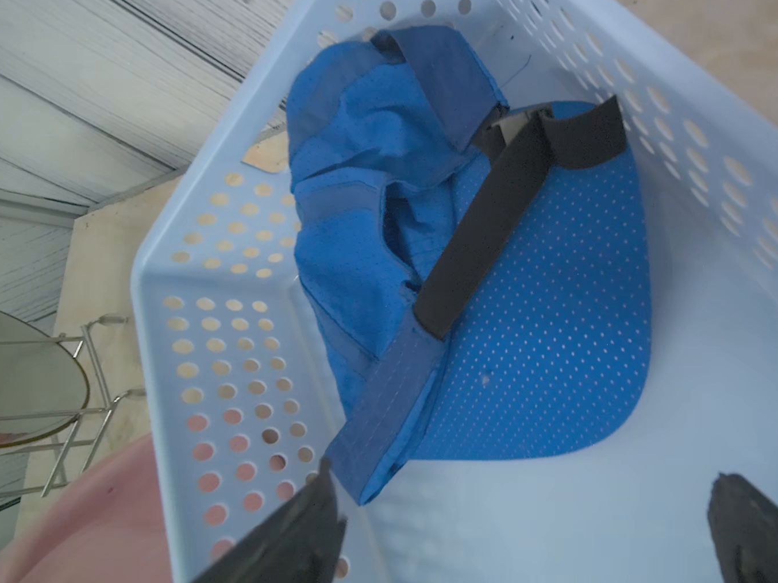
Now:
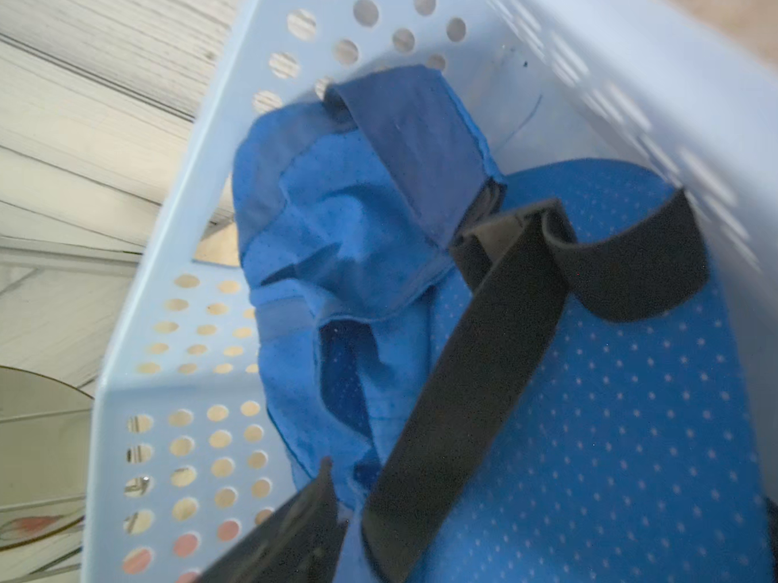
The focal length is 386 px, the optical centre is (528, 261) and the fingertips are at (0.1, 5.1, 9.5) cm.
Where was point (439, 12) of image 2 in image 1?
out of view
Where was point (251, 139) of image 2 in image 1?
[317, 63]
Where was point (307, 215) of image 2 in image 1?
[357, 123]
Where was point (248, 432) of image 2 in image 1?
[261, 323]
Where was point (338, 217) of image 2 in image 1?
[381, 127]
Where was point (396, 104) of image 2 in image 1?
[431, 49]
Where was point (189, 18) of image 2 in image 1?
out of view
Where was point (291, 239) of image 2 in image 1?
[336, 144]
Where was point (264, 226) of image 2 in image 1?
[314, 133]
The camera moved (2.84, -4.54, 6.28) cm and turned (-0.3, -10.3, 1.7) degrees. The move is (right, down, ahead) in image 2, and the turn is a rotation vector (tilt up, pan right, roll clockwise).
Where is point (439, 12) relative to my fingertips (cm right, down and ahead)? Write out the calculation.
Same point in image 1: out of view, so can't triangulate
Depth ≈ 12.0 cm
Right of the camera ≈ -2.8 cm
Down from the camera ≈ -7.2 cm
Offset = (right, down, depth) - fingertips = (-2.8, -7.2, 12.0) - (0.1, 5.1, 9.5) = (-2.9, -12.3, 2.5) cm
Between the fingers? no
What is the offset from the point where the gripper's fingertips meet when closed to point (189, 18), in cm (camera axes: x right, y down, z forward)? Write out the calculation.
Same point in image 1: out of view, so can't triangulate
Depth ≈ 16.6 cm
Right of the camera ≈ -14.6 cm
Down from the camera ≈ -9.8 cm
Offset = (right, down, depth) - fingertips = (-14.6, -9.8, 16.6) - (0.1, 5.1, 9.5) = (-14.7, -14.9, 7.1) cm
Between the fingers? no
